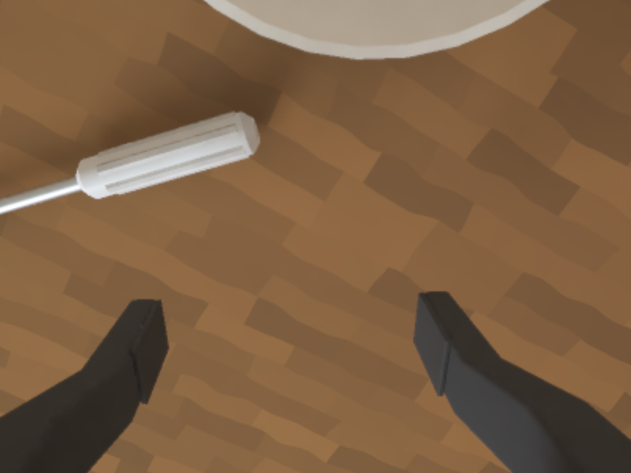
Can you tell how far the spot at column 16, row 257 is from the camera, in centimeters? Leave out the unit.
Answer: 16.2
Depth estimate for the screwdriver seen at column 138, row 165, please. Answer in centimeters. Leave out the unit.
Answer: 13.6
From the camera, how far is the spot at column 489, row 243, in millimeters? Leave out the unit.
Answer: 166
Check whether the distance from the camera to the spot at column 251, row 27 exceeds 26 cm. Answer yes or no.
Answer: no
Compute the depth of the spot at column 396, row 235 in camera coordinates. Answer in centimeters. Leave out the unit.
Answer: 16.4
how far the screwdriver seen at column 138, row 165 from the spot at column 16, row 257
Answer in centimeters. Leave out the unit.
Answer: 7.3
